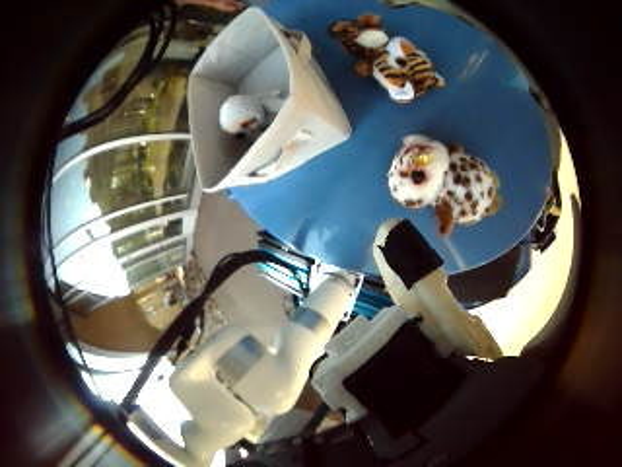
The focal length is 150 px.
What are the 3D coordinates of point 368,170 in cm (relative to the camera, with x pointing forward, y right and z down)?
(22.5, 9.4, -9.9)

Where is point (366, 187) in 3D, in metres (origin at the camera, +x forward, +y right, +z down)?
(0.236, 0.093, -0.071)

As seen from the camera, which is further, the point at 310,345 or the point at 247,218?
the point at 247,218

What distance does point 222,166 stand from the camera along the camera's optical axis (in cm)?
24.6

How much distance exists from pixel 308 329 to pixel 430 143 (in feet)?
1.115

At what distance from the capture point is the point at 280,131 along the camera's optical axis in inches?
5.11

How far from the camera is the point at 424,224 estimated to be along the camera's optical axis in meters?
0.203

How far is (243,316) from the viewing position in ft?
9.186

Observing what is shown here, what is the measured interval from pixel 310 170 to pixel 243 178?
12.7 centimetres

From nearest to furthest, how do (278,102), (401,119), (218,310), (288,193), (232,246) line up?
(401,119), (278,102), (288,193), (232,246), (218,310)

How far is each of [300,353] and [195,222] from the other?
3408 mm

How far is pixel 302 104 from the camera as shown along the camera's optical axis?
10.5 cm

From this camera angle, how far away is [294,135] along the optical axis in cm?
15.2

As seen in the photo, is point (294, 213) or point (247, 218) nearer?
point (294, 213)

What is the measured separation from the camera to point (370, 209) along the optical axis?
0.244 meters

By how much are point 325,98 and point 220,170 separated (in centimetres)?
22.0

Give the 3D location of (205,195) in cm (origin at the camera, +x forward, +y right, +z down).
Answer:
(206.6, -175.0, -56.5)

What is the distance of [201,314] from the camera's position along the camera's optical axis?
7.80 inches

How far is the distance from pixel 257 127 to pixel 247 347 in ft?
1.288

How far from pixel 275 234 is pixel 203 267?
4.071m

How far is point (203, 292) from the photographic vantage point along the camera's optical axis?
205 millimetres

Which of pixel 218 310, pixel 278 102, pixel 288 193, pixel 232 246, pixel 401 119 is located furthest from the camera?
pixel 218 310
